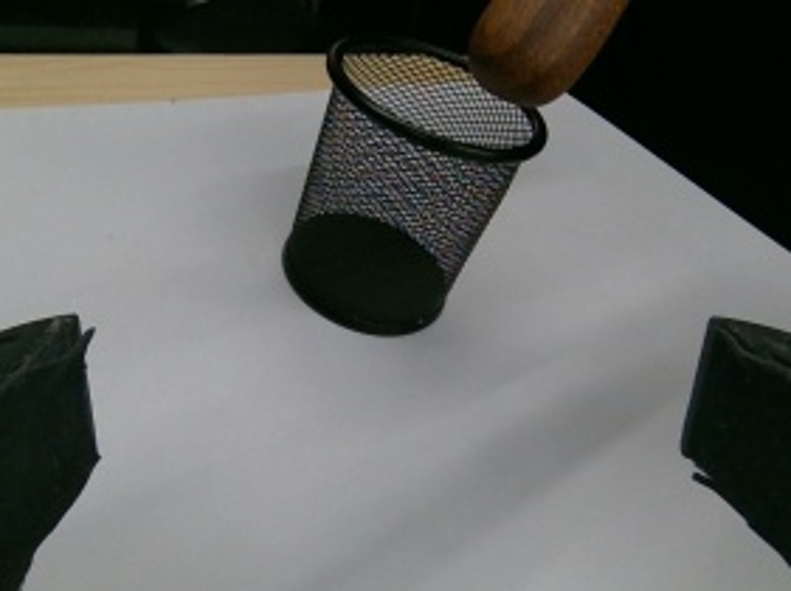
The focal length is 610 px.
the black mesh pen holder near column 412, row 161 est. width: 7.4 centimeters.
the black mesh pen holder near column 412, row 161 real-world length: 12.5 centimeters.
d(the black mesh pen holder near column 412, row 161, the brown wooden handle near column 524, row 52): 7.0 centimeters.
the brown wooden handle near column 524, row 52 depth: 14.8 centimeters.
